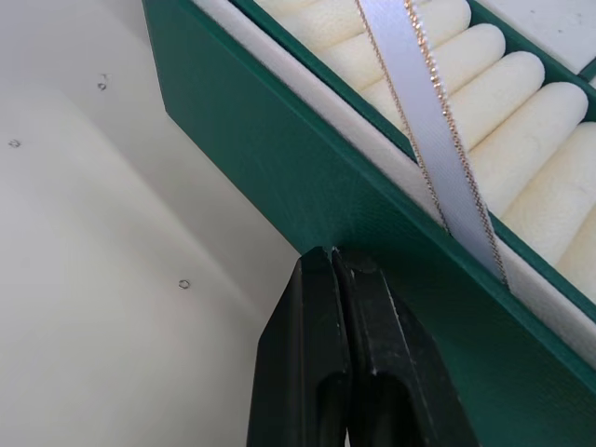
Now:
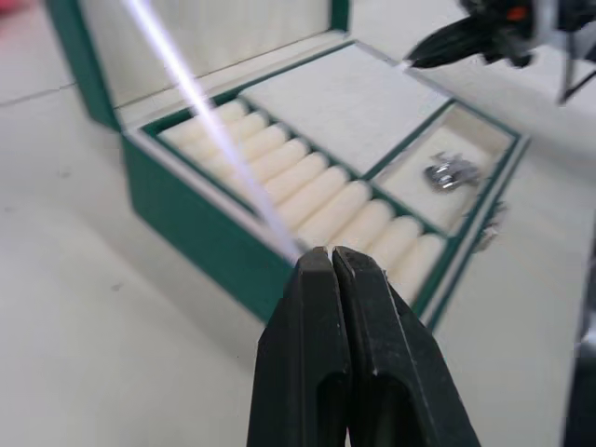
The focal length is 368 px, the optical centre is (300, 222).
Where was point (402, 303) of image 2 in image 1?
on the gripper
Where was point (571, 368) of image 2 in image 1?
out of view
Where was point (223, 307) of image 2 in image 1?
hidden
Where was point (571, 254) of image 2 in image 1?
out of view
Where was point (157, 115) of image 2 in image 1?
out of view
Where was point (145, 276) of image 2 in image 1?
[217, 268]
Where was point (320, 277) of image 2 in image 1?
on the gripper
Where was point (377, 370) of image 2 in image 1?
on the gripper
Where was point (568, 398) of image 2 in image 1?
out of view
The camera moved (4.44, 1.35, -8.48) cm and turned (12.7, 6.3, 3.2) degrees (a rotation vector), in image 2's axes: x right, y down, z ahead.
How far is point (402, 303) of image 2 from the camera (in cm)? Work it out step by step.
In image 1: it moves with the camera, so can't triangulate
Depth by eye ~ 7.3 cm
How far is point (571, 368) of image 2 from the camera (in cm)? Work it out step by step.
In image 1: out of view, so can't triangulate
Depth by eye ~ 21.5 cm
